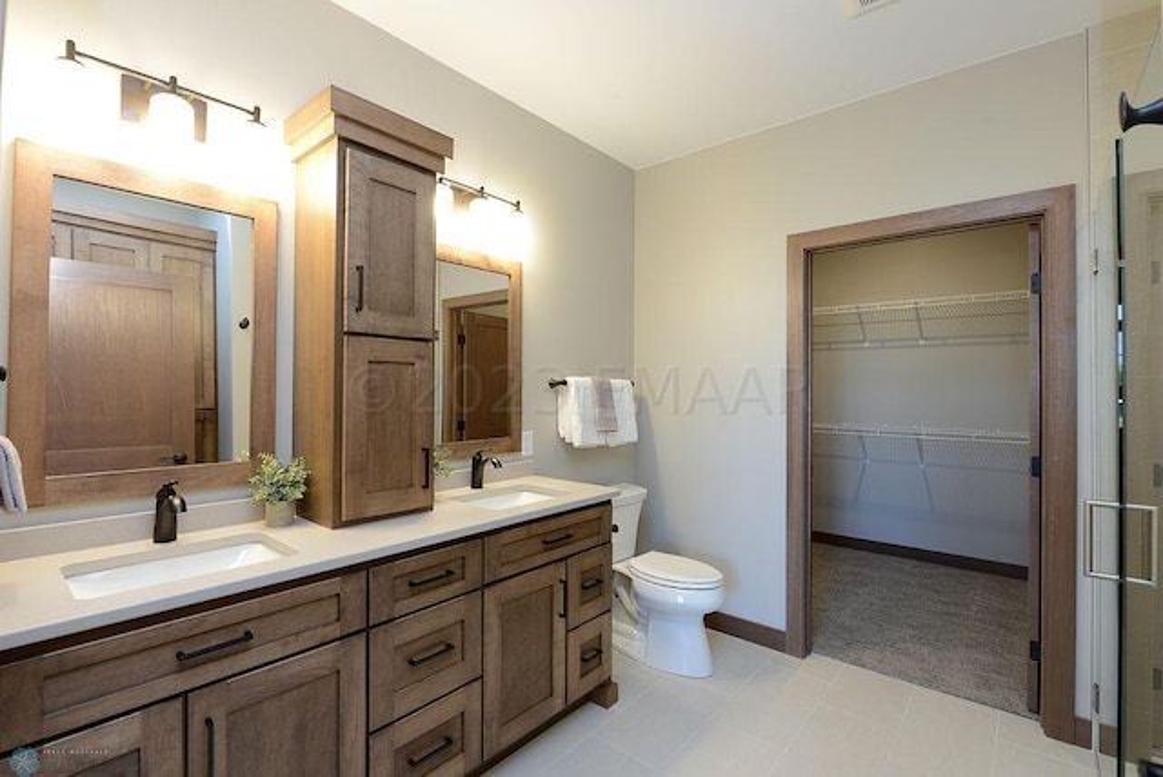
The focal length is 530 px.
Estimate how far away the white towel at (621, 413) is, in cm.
288.7
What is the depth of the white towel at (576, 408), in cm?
268.9
